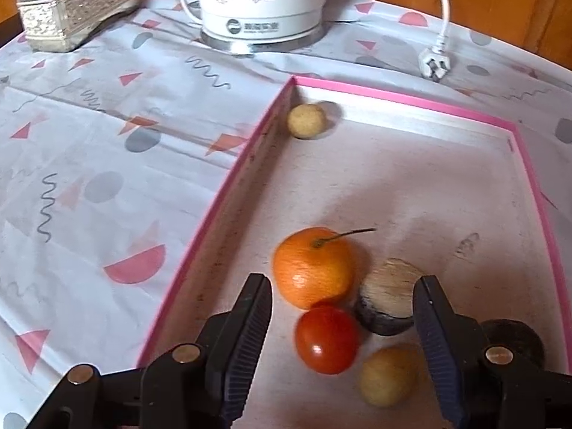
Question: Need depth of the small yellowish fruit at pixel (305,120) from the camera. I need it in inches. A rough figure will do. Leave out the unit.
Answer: 10

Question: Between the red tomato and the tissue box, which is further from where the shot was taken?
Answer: tissue box

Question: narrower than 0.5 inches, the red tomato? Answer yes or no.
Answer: no

